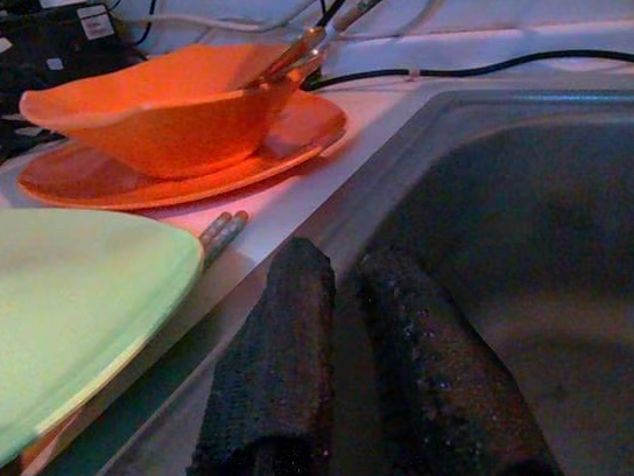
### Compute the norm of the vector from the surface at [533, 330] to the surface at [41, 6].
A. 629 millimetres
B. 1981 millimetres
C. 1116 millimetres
A

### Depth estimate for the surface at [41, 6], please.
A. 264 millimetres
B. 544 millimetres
B

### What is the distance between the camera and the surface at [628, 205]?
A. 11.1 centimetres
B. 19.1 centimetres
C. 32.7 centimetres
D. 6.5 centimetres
C

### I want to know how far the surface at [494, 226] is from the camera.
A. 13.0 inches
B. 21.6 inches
A

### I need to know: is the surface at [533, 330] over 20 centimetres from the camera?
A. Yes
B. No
A

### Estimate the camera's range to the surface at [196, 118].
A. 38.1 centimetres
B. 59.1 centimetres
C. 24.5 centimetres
C

